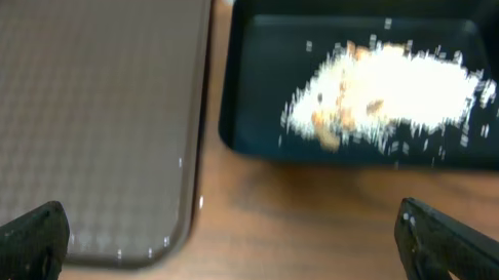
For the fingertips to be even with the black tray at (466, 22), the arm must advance 28.4 centimetres.
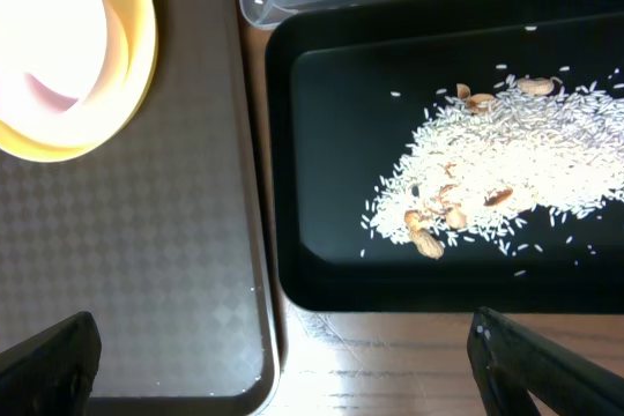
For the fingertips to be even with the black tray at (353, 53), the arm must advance 21.1 centimetres.
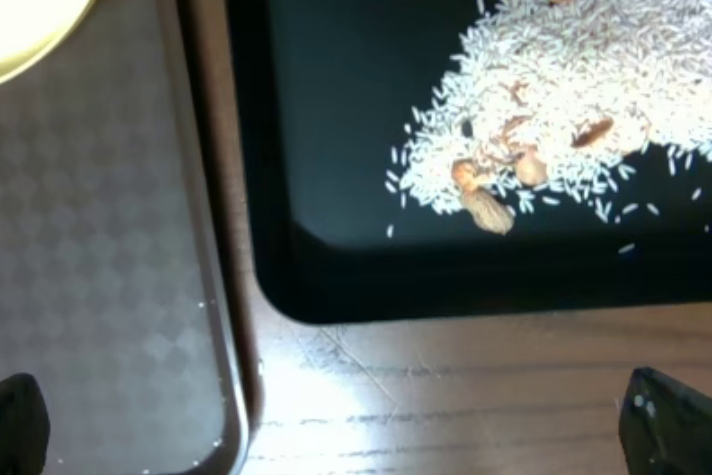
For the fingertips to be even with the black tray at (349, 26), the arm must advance 19.6 centimetres.
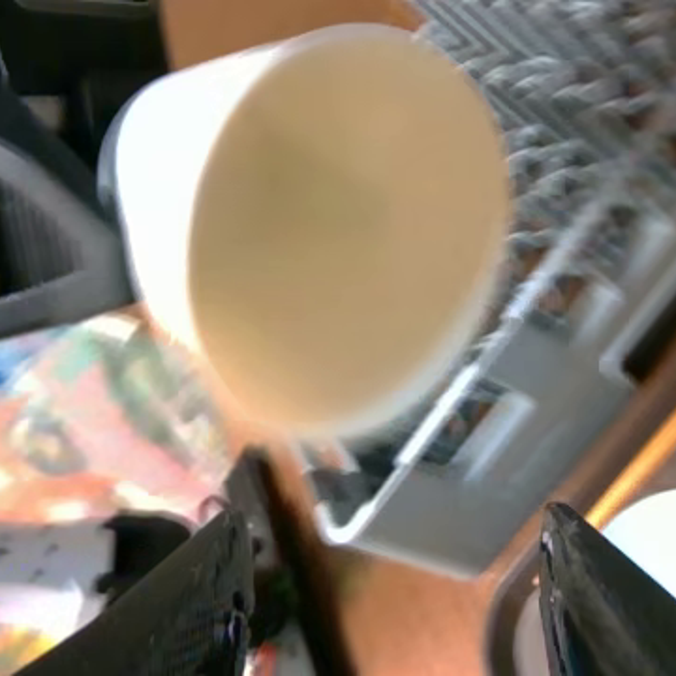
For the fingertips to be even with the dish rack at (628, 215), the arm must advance 20.7 centimetres.
